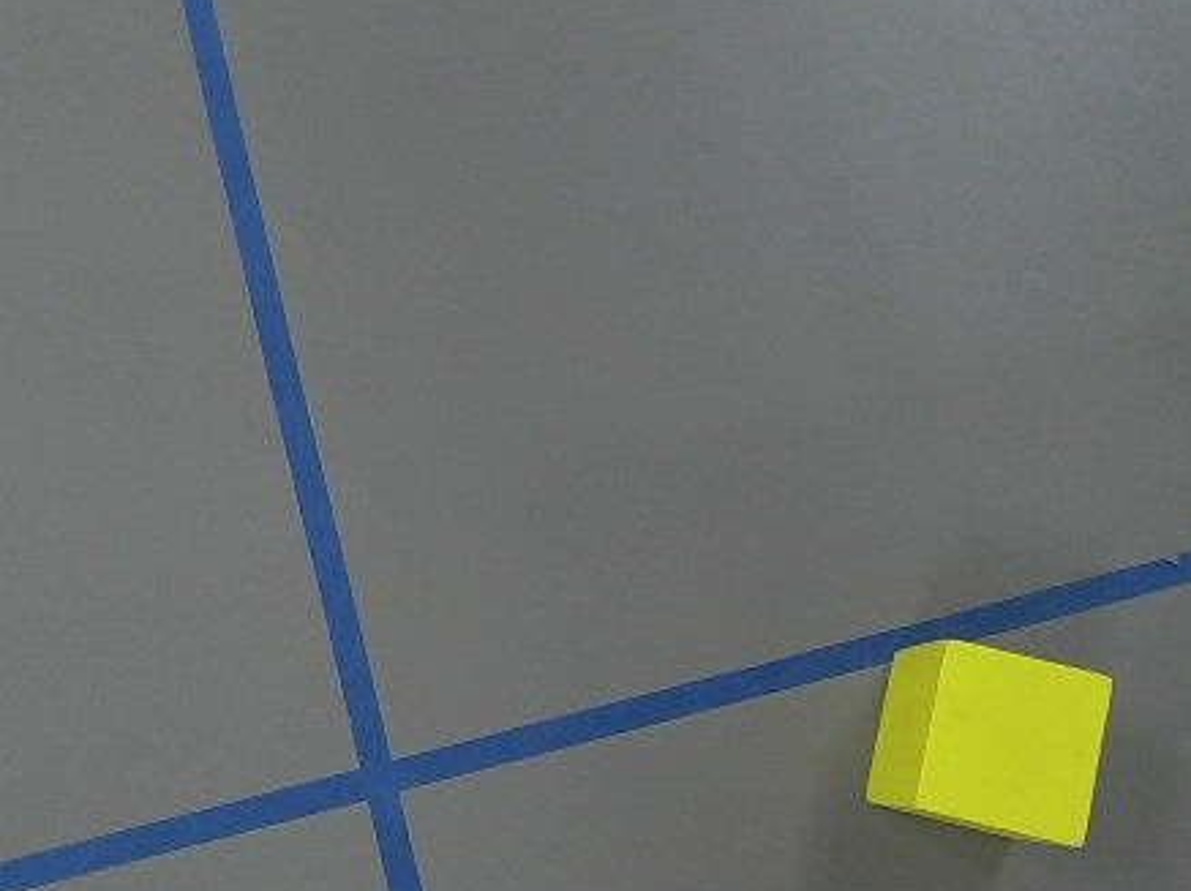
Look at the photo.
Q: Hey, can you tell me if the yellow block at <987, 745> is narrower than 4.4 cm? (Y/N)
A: N
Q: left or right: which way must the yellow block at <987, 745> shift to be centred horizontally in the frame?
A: left
